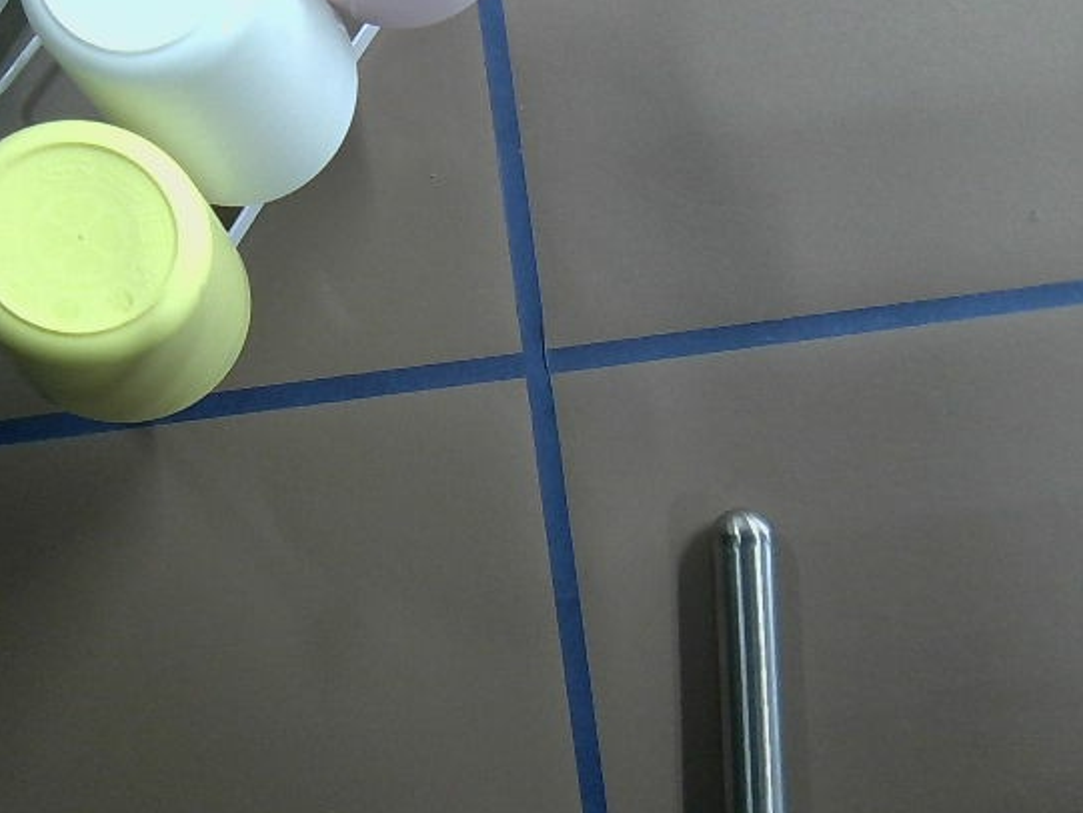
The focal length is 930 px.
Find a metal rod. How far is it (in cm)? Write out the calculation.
Pixel: (743, 533)
Edge pixels: (727, 696), (779, 693)
Span in the image = sqrt((779 - 727)^2 + (696 - 693)^2) = 52 px
Actual span ≈ 2.0 cm
Depth = focal length * actual span / span in the image = 930 * 2.0 / 52 = 35.8 cm
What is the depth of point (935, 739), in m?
0.373
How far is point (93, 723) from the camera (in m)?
0.366
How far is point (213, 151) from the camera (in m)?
0.247
